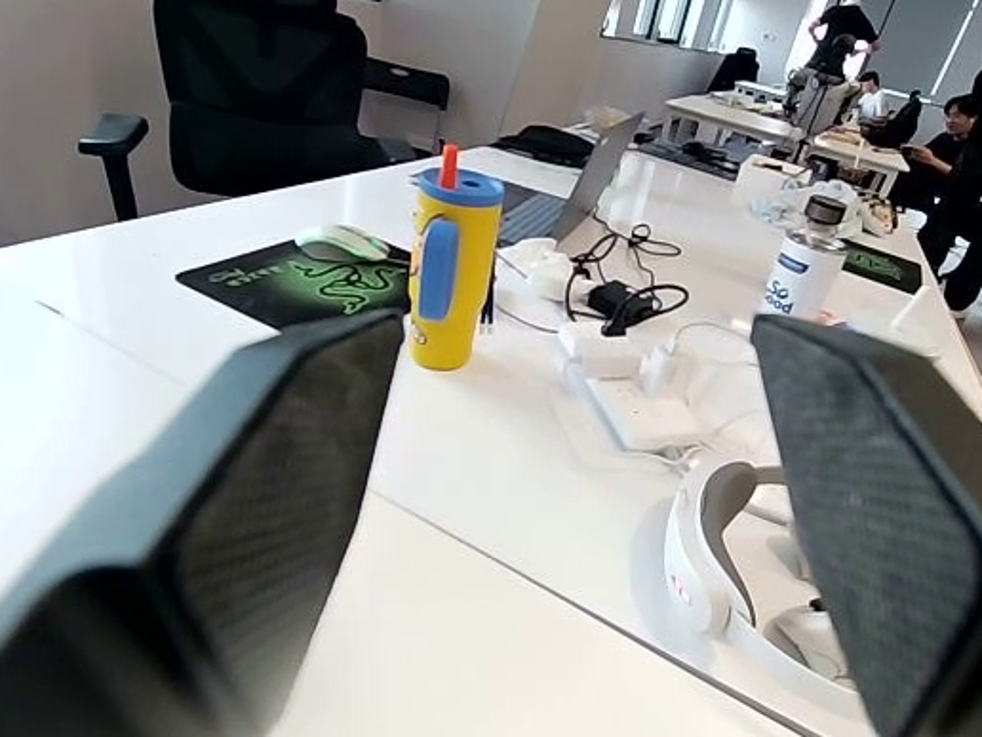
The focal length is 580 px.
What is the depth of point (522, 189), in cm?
127.3
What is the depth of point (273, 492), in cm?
6.5
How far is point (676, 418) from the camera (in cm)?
61.1
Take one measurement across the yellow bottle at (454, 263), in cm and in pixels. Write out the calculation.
True size ≈ 21.4 cm
Edge pixels: (446, 370), (461, 171)
Apparent size = √((461 − 446)² + (370 − 171)²) = 200 px
